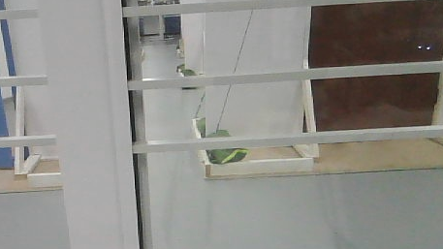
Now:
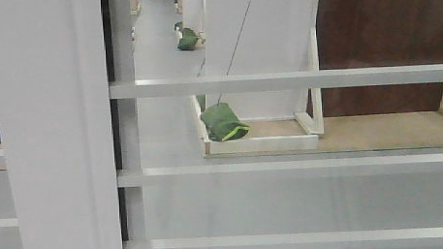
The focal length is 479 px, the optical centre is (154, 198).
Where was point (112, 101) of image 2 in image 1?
[123, 21]
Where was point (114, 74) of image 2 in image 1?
[125, 1]
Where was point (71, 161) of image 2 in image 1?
[92, 69]
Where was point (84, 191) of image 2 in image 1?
[102, 94]
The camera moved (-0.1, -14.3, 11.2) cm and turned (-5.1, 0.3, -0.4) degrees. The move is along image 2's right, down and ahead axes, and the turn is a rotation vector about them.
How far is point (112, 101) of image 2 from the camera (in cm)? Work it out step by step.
Match in image 1: (123, 21)
Lens distortion: small
Without the rotation = (123, 21) rotated by (5.1, -0.3, 0.4) degrees = (121, -30)
Disparity in y = -30 − 101 = -131 px
Pixels from centre = -30 − 198 = -228 px
Depth = (focal length × move down − pixels from centre × move ahead) / disparity = (479 × (-14.3) − (-228) × 11.2) / (-131) = (-6849.7 − (-2553.6)) / (-131) = -4296.1 / (-131) = 32.8 cm
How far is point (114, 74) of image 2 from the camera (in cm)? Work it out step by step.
Match in image 1: (125, 1)
Lens distortion: small
Without the rotation = (125, 1) rotated by (5.1, -0.3, 0.4) degrees = (123, -51)
Disparity in y = -51 − 74 = -125 px
Pixels from centre = -51 − 198 = -249 px
Depth = (focal length × move down − pixels from centre × move ahead) / disparity = (479 × (-14.3) − (-249) × 11.2) / (-125) = (-6849.7 − (-2788.8)) / (-125) = -4060.9 / (-125) = 32.5 cm
